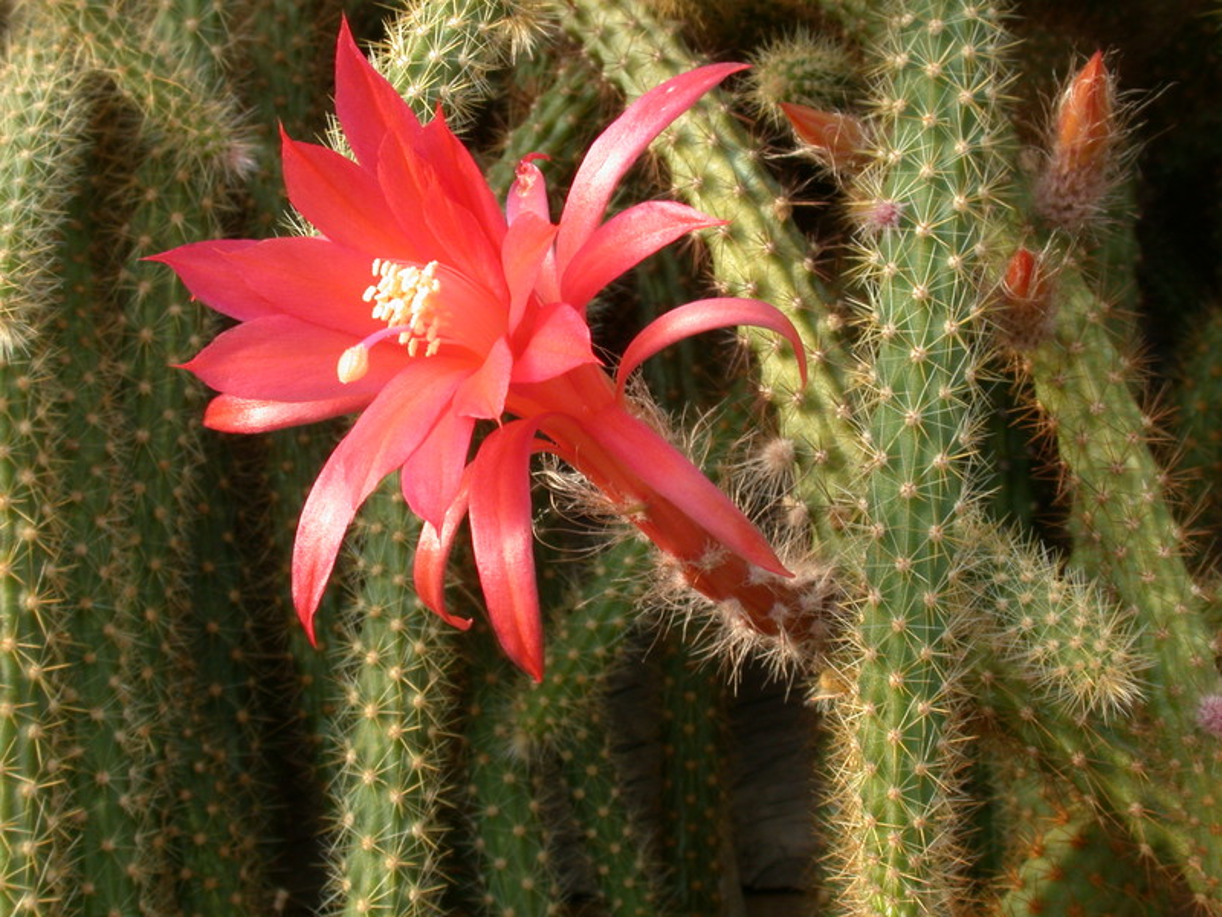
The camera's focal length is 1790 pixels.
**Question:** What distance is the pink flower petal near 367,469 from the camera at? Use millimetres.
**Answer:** Around 221 mm.

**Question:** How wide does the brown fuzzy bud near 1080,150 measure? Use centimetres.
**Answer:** Something like 1.0 cm.

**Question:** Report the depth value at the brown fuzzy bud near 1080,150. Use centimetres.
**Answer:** The camera is 28.6 cm from the brown fuzzy bud near 1080,150.

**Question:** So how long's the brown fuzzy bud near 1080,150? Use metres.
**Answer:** Around 0.029 m, longest side.

